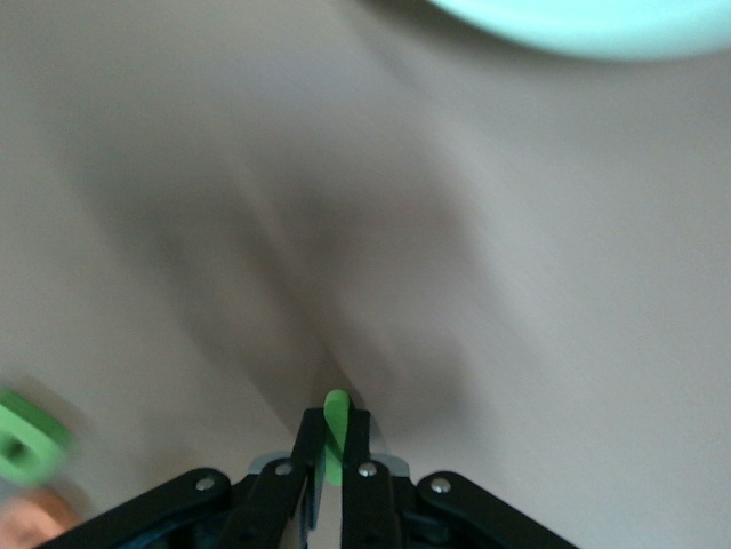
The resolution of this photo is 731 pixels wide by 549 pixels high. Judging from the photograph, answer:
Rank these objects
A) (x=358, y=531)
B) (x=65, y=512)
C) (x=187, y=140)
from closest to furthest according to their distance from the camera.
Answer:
(x=358, y=531) < (x=187, y=140) < (x=65, y=512)

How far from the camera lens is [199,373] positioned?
16.0cm

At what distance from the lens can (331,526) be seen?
16.9 centimetres

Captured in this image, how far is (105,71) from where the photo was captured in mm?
143

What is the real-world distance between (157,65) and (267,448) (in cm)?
13.8

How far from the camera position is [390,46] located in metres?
0.139

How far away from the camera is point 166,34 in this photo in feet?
0.459

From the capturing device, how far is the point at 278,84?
0.464 feet

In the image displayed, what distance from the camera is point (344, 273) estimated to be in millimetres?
152

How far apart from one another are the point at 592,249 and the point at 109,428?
0.610 feet

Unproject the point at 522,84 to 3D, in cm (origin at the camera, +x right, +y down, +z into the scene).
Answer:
(4.9, -6.1, 13.9)

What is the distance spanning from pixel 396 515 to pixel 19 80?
17.4 cm

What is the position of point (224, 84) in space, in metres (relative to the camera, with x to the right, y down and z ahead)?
(-0.047, -0.062, 0.142)

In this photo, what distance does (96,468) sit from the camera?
0.169 metres

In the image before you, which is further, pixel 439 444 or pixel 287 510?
pixel 439 444

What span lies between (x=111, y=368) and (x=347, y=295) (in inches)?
3.61

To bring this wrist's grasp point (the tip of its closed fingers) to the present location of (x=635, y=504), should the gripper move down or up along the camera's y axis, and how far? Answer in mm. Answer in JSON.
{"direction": "down", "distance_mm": 26}

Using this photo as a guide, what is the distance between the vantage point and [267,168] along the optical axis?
0.146 meters

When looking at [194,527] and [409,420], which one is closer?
[194,527]

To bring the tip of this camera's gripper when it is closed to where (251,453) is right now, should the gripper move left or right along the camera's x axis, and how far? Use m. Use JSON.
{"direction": "left", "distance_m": 0.033}

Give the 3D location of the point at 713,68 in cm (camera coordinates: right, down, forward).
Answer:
(10.7, -6.5, 13.7)

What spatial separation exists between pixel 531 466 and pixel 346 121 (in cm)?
13.9

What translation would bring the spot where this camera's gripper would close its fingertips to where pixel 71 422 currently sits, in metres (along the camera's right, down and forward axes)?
(-0.101, -0.004, 0.002)

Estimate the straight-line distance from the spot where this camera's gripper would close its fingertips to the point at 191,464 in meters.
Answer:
0.058

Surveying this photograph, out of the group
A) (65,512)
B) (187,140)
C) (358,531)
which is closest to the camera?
(358,531)

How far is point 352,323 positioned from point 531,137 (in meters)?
0.085

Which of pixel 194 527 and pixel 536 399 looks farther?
pixel 536 399
